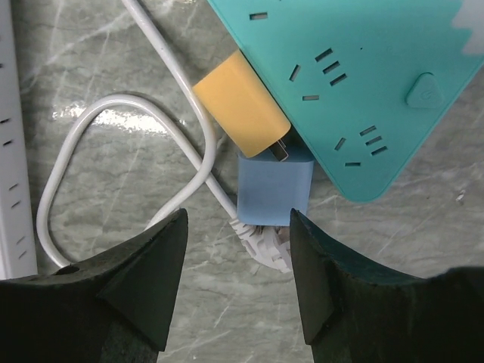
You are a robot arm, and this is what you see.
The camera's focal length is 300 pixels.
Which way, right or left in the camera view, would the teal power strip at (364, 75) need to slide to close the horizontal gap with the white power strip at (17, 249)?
left
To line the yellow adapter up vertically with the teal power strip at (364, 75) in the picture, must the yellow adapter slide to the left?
no
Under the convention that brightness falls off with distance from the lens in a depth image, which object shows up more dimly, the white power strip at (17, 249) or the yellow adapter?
the white power strip
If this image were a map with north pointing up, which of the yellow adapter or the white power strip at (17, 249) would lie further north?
the yellow adapter
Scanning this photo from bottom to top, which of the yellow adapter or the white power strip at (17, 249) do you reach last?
the yellow adapter
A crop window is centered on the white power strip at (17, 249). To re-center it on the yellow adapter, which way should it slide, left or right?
right
